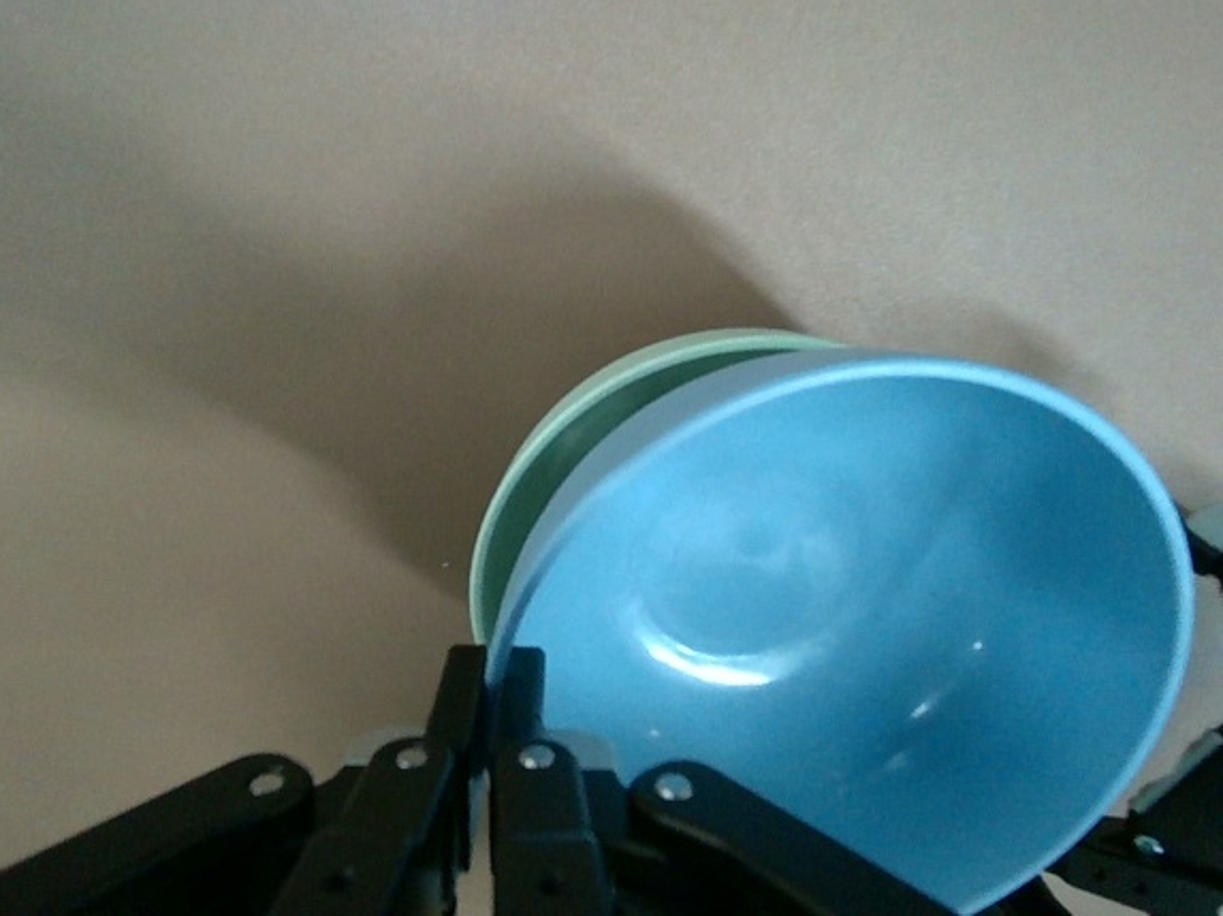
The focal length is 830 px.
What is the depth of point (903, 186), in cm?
22.4
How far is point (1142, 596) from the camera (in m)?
0.154
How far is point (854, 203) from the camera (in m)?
0.225
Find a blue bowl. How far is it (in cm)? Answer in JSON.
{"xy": [869, 583], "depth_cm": 19.6}
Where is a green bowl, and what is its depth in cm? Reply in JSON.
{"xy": [656, 370], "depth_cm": 18.4}
